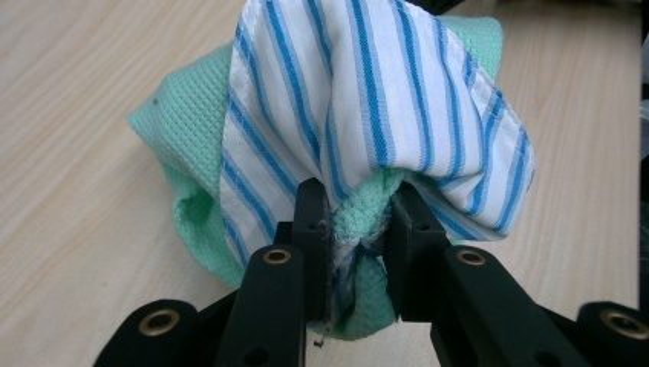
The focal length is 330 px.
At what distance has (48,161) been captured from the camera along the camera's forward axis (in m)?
0.166

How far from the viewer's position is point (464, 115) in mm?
86

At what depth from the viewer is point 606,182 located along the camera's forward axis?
0.199 meters

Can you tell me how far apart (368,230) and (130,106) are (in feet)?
0.532

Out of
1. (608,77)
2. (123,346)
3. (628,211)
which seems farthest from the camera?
(608,77)

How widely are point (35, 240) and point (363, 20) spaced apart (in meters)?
0.171

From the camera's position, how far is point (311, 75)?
0.300 ft

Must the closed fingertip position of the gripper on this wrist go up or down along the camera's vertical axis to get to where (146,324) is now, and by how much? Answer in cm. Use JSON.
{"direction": "down", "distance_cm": 1.7}

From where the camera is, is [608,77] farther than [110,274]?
Yes

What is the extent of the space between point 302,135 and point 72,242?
131 mm

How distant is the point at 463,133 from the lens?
0.280 ft

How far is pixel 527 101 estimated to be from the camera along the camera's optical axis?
0.218 meters

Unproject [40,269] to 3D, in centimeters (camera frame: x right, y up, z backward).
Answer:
(-12.6, -3.8, -14.6)

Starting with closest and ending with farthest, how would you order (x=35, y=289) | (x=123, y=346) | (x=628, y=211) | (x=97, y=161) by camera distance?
(x=123, y=346), (x=35, y=289), (x=97, y=161), (x=628, y=211)

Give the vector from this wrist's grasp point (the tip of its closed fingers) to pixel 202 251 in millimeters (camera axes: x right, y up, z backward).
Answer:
(-58, -20, -18)

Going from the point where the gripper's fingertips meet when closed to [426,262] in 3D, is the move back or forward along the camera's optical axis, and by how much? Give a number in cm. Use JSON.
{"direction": "back", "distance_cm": 3.6}

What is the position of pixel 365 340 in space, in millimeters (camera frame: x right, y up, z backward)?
(18, -71, -149)

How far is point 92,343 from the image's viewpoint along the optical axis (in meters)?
0.137

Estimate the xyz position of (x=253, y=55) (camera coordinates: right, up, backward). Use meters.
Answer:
(-0.021, 0.037, -0.097)

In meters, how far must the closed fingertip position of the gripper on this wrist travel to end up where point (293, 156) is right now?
0.028

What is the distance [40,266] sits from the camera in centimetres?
14.6

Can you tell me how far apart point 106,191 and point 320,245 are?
0.138m

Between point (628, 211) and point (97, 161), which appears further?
point (628, 211)

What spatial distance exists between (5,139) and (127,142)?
0.059 metres

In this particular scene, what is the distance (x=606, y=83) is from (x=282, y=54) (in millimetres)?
256

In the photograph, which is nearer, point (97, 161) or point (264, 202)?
point (264, 202)

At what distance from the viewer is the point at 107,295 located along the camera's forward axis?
145mm
